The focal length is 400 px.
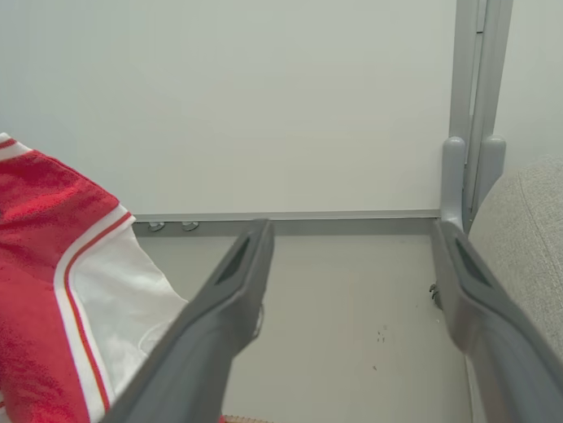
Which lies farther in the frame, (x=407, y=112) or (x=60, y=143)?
(x=60, y=143)

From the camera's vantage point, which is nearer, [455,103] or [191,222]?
[455,103]

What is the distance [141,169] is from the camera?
0.860 m

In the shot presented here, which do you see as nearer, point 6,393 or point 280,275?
point 6,393

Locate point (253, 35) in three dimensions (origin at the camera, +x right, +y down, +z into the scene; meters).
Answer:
(-0.044, -0.285, 0.648)

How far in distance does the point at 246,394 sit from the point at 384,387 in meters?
0.208

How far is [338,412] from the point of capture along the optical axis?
1.856 feet

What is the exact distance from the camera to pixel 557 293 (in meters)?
0.275

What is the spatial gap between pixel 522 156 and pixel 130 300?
2.163ft

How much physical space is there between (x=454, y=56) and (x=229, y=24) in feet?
1.189

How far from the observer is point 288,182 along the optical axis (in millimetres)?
803

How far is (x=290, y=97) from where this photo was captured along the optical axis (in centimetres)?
69.4

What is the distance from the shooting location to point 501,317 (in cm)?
7.3

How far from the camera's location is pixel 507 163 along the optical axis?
67.1cm

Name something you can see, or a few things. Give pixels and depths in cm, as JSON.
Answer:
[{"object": "red garment", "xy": [13, 274], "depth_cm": 25.7}]

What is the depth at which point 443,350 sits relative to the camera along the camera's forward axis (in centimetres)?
59.8

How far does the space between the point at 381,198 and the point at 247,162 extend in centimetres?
27.2

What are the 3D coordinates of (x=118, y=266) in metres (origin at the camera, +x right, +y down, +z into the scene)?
(-0.115, 0.039, 0.305)
